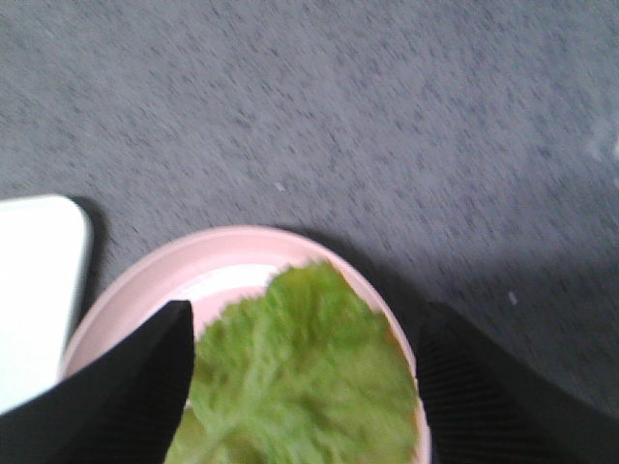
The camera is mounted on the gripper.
[request] what sideways move puts the gripper in line with the leaf at (302, 381)?
[reply] Left: 0.002 m
[request] What's the end-effector-frame vertical offset between the gripper's line and the leaf at (302, 381)?
A) up: 0.083 m B) down: 0.083 m
[reply] B
[request] Would moving the gripper 0.17 m in its pointing direction leave it still before the leaf at (302, 381)?
A) No B) Yes
[reply] A
